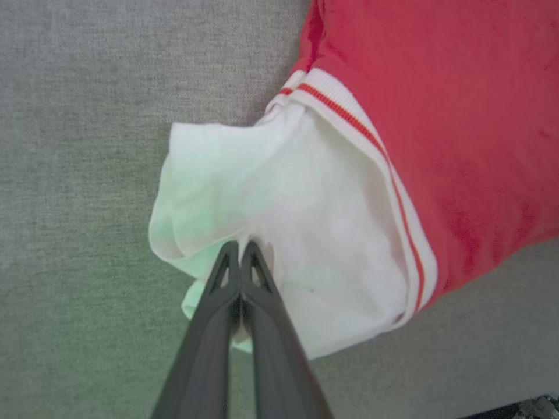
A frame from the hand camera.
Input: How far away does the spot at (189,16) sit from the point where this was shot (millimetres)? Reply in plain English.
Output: The depth of the spot at (189,16) is 112 mm.
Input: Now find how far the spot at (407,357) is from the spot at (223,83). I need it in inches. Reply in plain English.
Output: In the real scene, the spot at (223,83) and the spot at (407,357) are separated by 6.3 in, point to point.
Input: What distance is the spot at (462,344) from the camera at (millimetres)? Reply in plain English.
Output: From the lens, the spot at (462,344) is about 163 mm away.
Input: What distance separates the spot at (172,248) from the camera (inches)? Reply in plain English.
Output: Looking through the camera, the spot at (172,248) is about 4.2 in away.
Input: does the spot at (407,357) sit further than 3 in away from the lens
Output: yep
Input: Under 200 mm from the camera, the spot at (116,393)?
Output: yep
